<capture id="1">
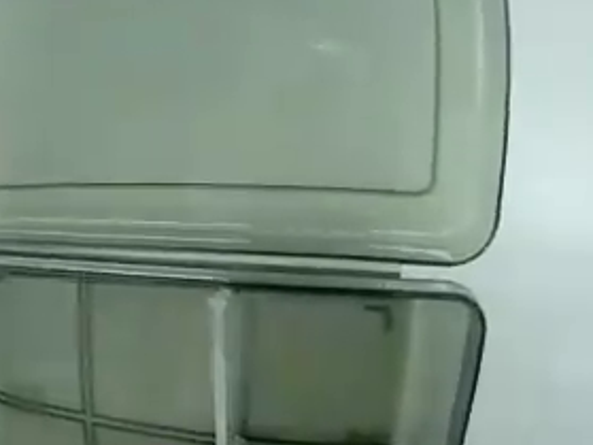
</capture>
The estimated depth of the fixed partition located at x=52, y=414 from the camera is 13.2 cm.
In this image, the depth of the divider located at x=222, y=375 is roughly 12.9 cm.
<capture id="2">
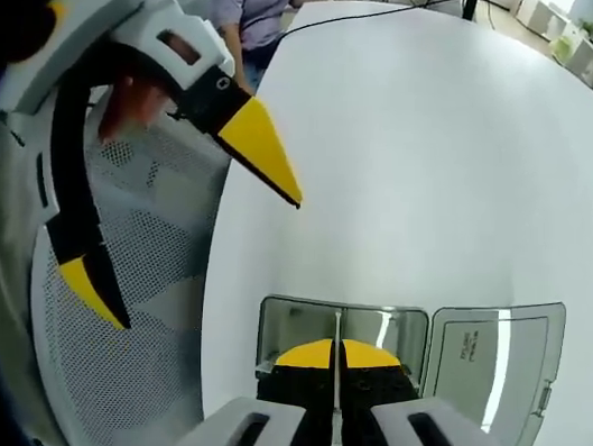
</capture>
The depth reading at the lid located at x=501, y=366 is 9.9 cm.
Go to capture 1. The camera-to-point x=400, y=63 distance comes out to 8.8 cm.
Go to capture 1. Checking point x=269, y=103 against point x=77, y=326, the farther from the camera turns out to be point x=77, y=326.
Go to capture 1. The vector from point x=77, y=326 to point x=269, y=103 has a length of 9.7 cm.
